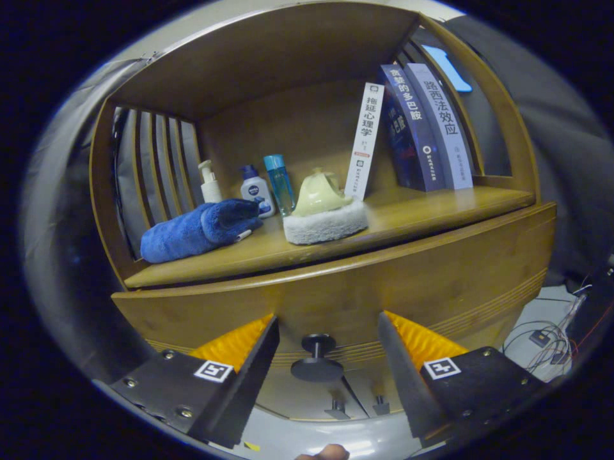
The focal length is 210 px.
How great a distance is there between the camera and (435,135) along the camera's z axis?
9.10 inches

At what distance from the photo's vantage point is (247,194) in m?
0.448

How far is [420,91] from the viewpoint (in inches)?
8.23

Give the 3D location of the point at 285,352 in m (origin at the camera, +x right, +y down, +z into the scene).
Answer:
(-0.022, 0.121, 0.152)

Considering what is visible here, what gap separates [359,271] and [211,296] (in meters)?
0.118

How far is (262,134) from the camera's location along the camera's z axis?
0.475m

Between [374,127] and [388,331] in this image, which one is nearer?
[388,331]

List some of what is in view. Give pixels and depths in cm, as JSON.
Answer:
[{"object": "grey book", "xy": [447, 124], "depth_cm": 20.6}, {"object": "dark blue book", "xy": [412, 128], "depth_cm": 24.5}, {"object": "countertop", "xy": [428, 210], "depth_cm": 17.2}, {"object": "scrubber", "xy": [323, 210], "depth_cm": 16.5}, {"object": "thin white book", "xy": [365, 140], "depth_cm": 29.6}, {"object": "rolled blue towel", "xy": [197, 230], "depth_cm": 23.0}]

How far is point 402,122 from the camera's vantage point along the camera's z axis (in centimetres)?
26.4

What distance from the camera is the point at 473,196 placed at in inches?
6.98

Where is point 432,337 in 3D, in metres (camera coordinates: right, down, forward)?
(0.069, 0.070, 0.088)

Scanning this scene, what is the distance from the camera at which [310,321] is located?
0.470 ft

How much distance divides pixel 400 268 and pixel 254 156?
1.580 ft

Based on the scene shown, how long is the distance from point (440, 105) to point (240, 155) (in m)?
0.463

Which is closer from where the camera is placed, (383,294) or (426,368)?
(426,368)

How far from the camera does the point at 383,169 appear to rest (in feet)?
1.459

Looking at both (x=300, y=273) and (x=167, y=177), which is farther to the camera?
(x=167, y=177)

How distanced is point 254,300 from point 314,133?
464 millimetres
